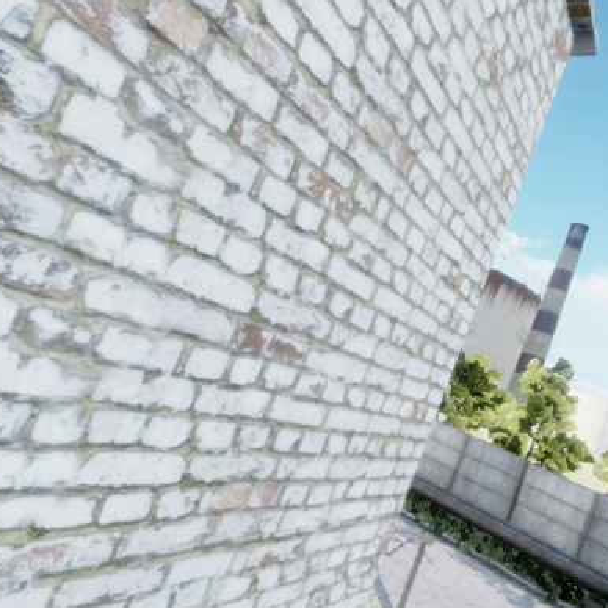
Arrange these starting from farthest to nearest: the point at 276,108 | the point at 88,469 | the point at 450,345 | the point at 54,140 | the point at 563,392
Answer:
the point at 563,392
the point at 450,345
the point at 276,108
the point at 88,469
the point at 54,140

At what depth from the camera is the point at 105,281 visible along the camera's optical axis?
2.86 meters

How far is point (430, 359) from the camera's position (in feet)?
20.5

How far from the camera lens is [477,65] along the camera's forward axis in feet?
17.0

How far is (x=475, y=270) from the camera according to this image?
658 centimetres

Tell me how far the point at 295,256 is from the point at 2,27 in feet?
7.26

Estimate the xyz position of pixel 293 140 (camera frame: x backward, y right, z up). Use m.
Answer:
(-3.58, -0.06, 1.17)

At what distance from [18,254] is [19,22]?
1.01 meters

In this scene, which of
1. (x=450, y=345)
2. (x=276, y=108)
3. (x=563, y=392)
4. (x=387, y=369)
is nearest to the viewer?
(x=276, y=108)

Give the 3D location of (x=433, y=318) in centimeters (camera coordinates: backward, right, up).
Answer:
(-600, 160, -18)

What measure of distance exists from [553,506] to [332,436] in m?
19.7

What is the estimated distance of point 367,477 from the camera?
580cm

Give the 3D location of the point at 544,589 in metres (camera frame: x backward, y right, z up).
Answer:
(-17.10, 8.56, -10.12)

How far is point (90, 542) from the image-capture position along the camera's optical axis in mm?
3256

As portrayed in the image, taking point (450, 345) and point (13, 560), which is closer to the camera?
point (13, 560)

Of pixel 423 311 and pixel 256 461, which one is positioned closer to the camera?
pixel 256 461

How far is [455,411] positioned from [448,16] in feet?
83.1

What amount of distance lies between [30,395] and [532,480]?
74.2 feet

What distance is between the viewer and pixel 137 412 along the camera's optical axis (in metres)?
3.25

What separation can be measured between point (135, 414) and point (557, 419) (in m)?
25.0

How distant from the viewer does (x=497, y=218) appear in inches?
263

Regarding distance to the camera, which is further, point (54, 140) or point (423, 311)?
point (423, 311)

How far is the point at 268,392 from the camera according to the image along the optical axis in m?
4.11
